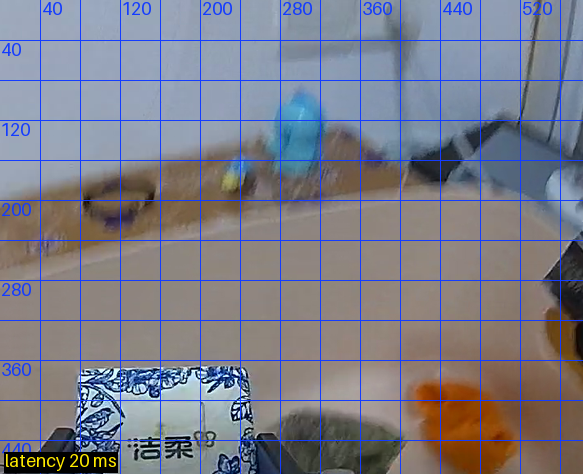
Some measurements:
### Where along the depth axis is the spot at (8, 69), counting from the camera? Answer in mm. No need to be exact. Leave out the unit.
451

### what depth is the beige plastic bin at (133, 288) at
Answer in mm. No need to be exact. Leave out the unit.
246

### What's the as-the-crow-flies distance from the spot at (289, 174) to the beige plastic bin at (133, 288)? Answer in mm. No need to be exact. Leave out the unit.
321

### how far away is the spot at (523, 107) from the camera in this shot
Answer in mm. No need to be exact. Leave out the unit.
820

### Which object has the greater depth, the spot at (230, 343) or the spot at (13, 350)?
spot at (230, 343)

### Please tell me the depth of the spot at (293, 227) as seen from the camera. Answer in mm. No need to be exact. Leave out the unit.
268

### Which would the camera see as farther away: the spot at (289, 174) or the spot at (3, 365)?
spot at (289, 174)

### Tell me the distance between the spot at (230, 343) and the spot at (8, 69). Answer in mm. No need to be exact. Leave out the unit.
322

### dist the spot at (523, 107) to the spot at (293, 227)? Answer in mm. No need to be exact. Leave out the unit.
670

